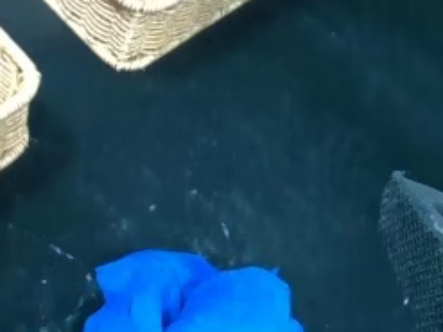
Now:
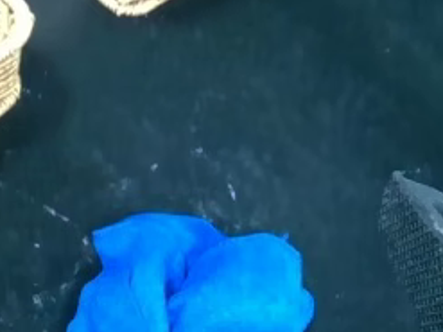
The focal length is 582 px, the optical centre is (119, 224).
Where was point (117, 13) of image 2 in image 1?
[117, 68]
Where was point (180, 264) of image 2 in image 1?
[176, 296]
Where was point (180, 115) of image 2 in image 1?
[175, 160]
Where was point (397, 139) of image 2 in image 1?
[380, 178]
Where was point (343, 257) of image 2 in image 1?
[332, 289]
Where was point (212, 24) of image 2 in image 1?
[205, 76]
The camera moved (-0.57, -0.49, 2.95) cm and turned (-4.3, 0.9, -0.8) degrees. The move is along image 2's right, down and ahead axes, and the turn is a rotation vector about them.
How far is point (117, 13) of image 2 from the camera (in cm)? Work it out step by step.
Same point in image 1: (117, 68)
Lens distortion: small
Without the rotation = (117, 68) rotated by (4.3, -0.9, 0.8) degrees = (110, 20)
Parallax in x = 110 − 117 = -7 px, too small to triangulate
Estimated depth ≈ 42.5 cm
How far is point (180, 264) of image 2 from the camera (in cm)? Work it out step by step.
Same point in image 1: (176, 296)
Lens distortion: small
Without the rotation = (176, 296) rotated by (4.3, -0.9, 0.8) degrees = (166, 253)
Parallax in x = 166 − 180 = -14 px
Pixels from centre = 166 − 119 = 47 px
Depth = (focal length × move right − pixels from centre × move ahead) / parallax = (582 × (-0.57) − 47 × 2.95) / (-14) = (-331.74 − 138.65) / (-14) = -470.39 / (-14) = 33.6 cm
